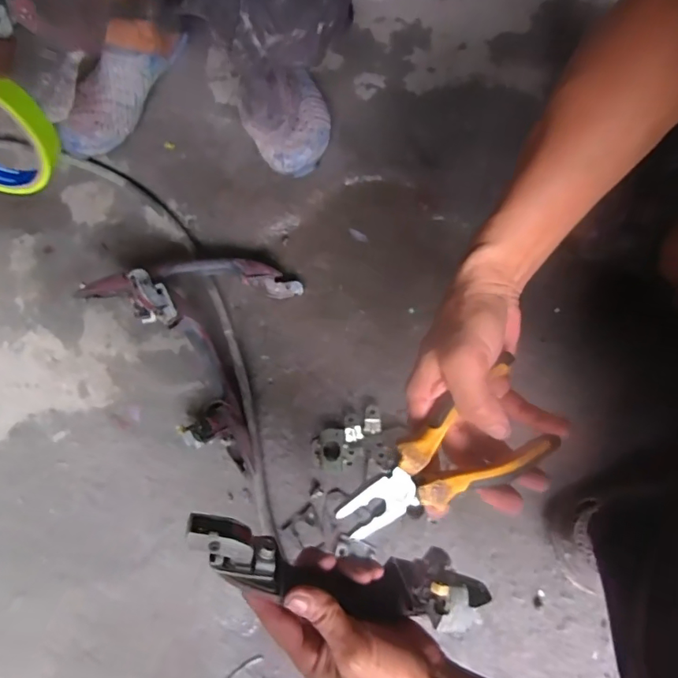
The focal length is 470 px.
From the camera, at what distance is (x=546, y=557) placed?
1.721 feet

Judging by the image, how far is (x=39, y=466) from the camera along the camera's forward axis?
57.8 centimetres

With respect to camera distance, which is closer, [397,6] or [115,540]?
[115,540]

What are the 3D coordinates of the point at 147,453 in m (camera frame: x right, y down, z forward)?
(-0.239, 0.142, 0.585)

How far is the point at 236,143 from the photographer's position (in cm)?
69.3

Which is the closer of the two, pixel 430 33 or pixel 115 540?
pixel 115 540

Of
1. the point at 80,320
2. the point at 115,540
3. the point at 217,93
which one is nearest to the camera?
the point at 115,540

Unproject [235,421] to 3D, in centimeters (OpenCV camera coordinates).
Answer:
(-12.2, 9.7, 55.4)

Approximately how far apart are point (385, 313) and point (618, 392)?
0.296m

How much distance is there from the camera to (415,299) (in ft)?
2.095

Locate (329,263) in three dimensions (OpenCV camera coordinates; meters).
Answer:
(-0.013, -0.105, 0.655)

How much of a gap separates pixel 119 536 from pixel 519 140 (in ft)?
2.424

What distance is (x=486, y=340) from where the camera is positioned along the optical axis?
0.304 m

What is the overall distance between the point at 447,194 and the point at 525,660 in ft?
1.846

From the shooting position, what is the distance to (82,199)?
67.3 cm

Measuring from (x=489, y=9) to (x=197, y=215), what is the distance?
0.569 m

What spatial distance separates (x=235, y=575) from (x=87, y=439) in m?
0.360

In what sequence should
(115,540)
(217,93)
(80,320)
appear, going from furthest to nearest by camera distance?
(217,93) > (80,320) > (115,540)

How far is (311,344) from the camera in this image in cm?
61.9

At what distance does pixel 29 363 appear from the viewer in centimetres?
62.0

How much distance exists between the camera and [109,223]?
659mm

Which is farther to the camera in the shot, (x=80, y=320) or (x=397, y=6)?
(x=397, y=6)

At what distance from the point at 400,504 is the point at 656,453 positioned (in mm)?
386
